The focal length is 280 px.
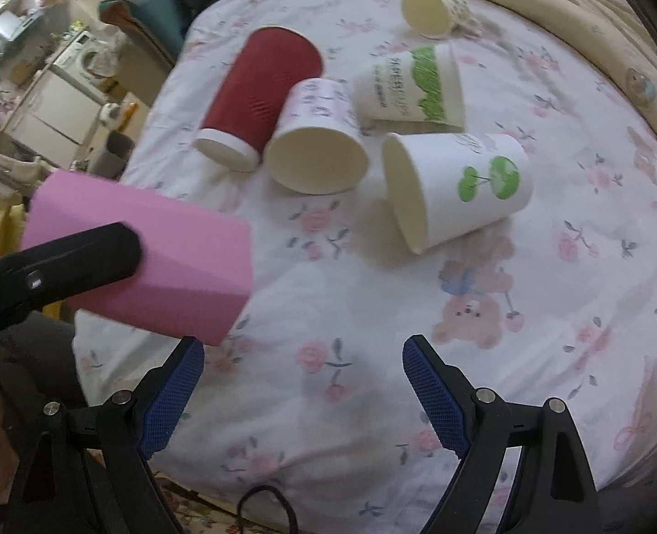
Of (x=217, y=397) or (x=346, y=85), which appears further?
(x=346, y=85)

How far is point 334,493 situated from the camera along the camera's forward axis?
130mm

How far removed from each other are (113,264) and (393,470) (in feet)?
0.544

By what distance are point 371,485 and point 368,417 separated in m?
0.045

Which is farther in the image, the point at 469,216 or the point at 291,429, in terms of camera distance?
the point at 291,429

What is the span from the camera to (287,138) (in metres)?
0.157

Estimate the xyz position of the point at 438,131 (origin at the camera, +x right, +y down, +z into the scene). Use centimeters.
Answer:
(9.1, -10.8, 19.6)

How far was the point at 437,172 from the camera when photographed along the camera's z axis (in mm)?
121

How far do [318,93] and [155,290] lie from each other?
0.163 meters

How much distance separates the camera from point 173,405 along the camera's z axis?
0.249 feet

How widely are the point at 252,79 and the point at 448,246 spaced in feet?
0.640

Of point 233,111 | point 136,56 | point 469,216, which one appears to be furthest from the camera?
point 136,56

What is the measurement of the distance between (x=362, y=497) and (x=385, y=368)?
0.086 meters

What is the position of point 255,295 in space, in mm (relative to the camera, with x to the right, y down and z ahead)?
(-52, 20, 196)

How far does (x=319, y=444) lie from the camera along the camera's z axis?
14.5 centimetres

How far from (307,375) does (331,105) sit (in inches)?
6.95

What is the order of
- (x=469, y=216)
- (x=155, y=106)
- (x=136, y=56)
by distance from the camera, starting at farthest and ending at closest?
(x=136, y=56) → (x=155, y=106) → (x=469, y=216)

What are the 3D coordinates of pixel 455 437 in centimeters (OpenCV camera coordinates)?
(3.9, 5.0, 6.6)

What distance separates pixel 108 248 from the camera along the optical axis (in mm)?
64

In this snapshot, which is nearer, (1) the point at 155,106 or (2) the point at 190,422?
(2) the point at 190,422

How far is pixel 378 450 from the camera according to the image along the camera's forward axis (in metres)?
0.133

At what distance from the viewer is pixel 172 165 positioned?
0.853 ft

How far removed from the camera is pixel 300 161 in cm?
17.7
